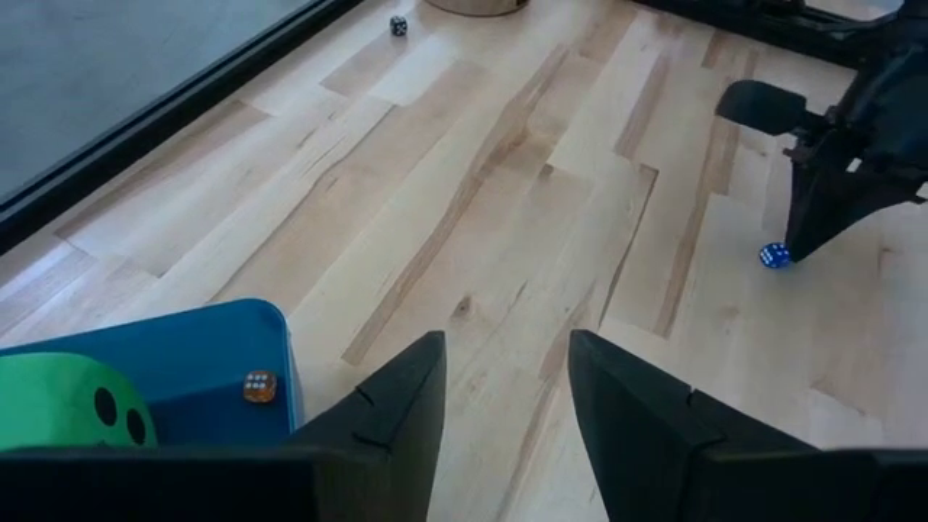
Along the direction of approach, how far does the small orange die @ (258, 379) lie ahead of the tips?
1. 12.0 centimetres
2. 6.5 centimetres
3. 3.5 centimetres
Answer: 1
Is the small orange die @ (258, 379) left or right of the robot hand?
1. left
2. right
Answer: 1
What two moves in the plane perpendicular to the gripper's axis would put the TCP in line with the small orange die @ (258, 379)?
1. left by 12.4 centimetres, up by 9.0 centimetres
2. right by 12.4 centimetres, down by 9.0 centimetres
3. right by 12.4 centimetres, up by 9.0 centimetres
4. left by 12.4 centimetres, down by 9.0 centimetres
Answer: 4
